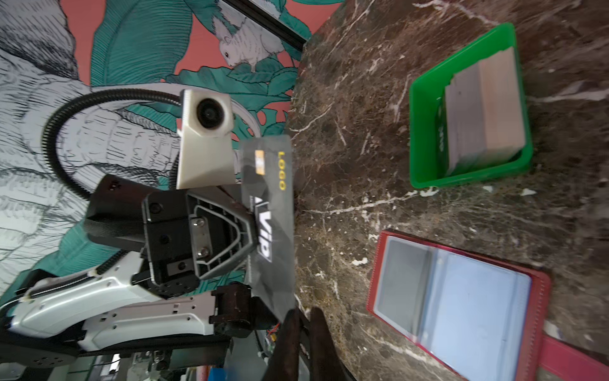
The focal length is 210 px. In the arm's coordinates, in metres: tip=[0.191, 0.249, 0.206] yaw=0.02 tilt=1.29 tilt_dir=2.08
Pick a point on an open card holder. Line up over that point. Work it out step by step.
Open card holder: pixel (461, 297)
Spot straight below the gripper: (485, 325)
Gap right in the picture ≈ -0.011 m
Gap up in the picture ≈ 0.022 m
Picture right, in the arm's axes = (cos(yaw), sin(yaw)) = (cos(0.02), sin(0.02)) = (1.000, 0.020)
Picture up, in the arm's axes = (-sin(yaw), cos(yaw)) = (-0.020, 1.000)
Move = gap right × picture right + gap up × picture up = -0.011 × (1.000, 0.020) + 0.022 × (-0.020, 1.000) = (-0.011, 0.022) m
Target = tip + move = (0.191, 0.249) + (-0.011, 0.022) = (0.180, 0.271) m
Length of the move = √((-0.011)² + 0.022²) = 0.025 m
Lined up already (within 0.02 m)? 0.025 ≥ 0.02, so no
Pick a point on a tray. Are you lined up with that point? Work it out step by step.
Tray: pixel (425, 132)
Spot straight below the gripper: (485, 325)
Gap right in the picture ≈ 0.019 m, ignoring height (the point only appears left of the landing spot because of the viewpoint)
Gap up in the picture ≈ 0.188 m
Picture right, in the arm's axes = (cos(yaw), sin(yaw)) = (cos(0.02), sin(0.02)) = (1.000, 0.020)
Picture up, in the arm's axes = (-sin(yaw), cos(yaw)) = (-0.020, 1.000)
Move = gap right × picture right + gap up × picture up = 0.019 × (1.000, 0.020) + 0.188 × (-0.020, 1.000) = (0.015, 0.188) m
Target = tip + move = (0.191, 0.249) + (0.015, 0.188) = (0.206, 0.437) m
Length of the move = √(0.015² + 0.188²) = 0.189 m
Lined up (within 0.02 m)? 0.189 ≥ 0.02, so no
